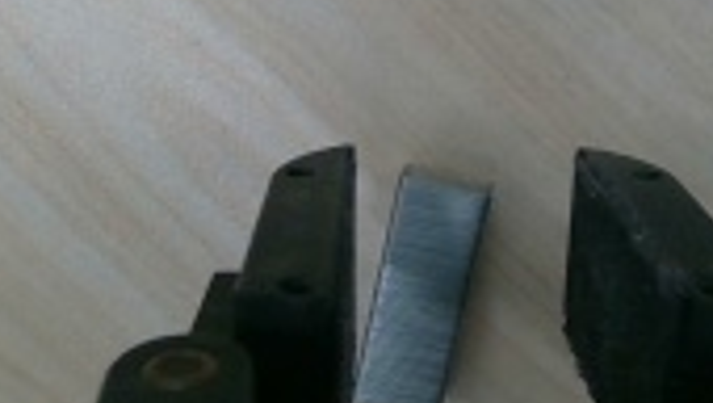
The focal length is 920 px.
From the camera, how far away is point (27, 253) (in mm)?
145

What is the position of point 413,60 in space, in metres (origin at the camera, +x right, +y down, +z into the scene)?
(0.008, -0.020, 0.129)

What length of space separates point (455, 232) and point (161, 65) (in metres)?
0.050

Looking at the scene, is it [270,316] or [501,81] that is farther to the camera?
[501,81]

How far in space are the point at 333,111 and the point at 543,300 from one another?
0.136 ft

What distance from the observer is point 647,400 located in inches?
3.09

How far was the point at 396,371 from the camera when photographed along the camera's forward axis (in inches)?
5.04

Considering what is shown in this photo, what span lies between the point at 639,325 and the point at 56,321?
0.099 metres

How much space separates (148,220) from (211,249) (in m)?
0.011

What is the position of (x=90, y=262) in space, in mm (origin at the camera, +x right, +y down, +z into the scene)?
(-41, 9, 144)

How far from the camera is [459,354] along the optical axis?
0.138m

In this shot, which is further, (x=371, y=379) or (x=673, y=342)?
(x=371, y=379)

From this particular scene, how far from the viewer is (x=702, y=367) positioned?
7.3 centimetres

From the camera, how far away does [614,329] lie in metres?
0.088

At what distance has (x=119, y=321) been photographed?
0.477 ft

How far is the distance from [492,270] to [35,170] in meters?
0.071

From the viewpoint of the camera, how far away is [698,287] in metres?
0.073

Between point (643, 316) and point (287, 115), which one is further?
point (287, 115)

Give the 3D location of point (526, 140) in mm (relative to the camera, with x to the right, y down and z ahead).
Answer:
(24, -9, 129)

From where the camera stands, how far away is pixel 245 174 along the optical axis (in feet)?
0.448
